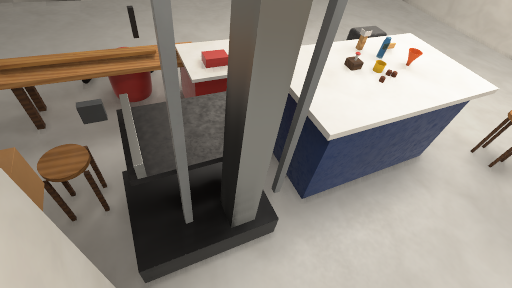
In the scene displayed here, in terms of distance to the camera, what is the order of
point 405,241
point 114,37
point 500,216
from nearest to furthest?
point 405,241
point 500,216
point 114,37

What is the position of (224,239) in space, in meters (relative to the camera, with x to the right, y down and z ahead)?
(-0.209, 0.633, 1.760)

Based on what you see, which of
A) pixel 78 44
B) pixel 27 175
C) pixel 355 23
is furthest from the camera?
pixel 355 23

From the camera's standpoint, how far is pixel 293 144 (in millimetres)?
1620

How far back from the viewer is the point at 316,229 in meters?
2.131

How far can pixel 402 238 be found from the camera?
2174 mm

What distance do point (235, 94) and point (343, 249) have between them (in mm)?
1578

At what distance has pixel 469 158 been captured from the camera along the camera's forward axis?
2933 mm

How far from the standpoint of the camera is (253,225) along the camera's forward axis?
1852 mm

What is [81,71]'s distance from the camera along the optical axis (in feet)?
7.401

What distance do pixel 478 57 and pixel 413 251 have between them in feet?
14.858

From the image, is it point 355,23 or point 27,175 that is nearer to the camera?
point 27,175

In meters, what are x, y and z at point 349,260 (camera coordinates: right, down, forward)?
(0.702, 0.875, 1.996)

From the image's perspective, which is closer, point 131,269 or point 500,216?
point 131,269

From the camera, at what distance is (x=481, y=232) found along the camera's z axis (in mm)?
2309

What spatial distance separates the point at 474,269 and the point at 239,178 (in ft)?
6.814

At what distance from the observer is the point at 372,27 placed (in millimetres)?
4364

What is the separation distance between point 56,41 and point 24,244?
379.4 cm

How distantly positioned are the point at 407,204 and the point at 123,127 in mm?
2424

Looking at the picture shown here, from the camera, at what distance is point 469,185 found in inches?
104.81

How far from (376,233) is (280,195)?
2.740 ft

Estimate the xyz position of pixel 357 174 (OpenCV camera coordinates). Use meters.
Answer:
(0.936, 0.281, 2.451)

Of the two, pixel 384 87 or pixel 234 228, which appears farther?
pixel 384 87
